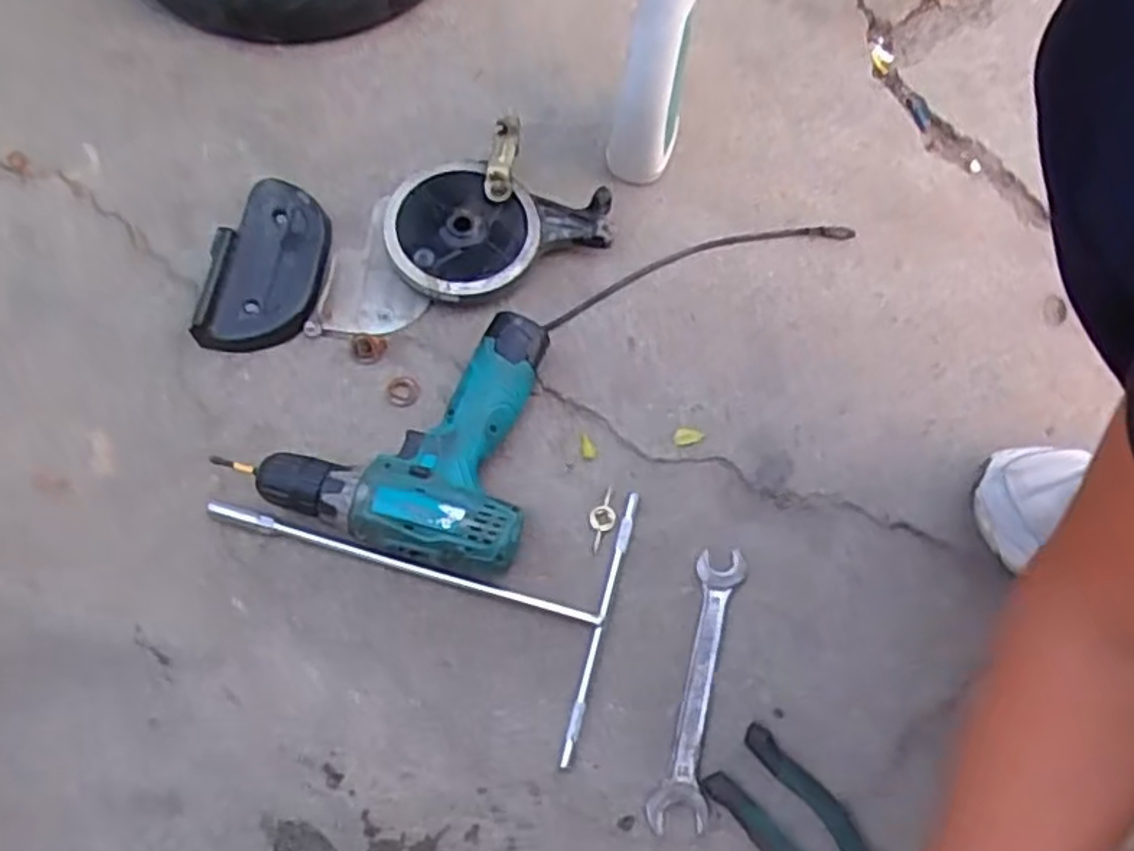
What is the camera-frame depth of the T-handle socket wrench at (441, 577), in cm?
57.7
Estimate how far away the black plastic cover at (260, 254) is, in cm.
65.0
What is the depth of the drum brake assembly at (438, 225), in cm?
66.1
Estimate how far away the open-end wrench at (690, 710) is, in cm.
55.8
